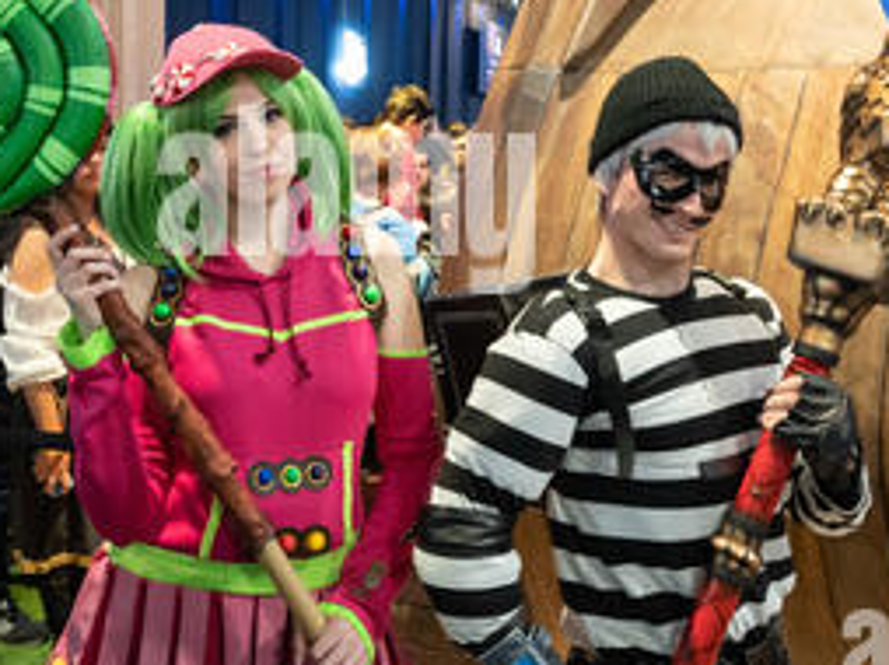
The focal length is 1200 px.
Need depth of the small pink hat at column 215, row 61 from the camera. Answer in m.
1.648
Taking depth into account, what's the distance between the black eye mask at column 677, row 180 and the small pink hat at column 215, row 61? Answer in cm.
63.8
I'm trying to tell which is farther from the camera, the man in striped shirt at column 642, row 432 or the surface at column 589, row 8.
surface at column 589, row 8
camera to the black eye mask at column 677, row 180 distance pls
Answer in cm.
145.2
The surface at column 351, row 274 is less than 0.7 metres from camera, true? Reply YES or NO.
NO
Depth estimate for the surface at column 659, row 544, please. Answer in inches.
57.9
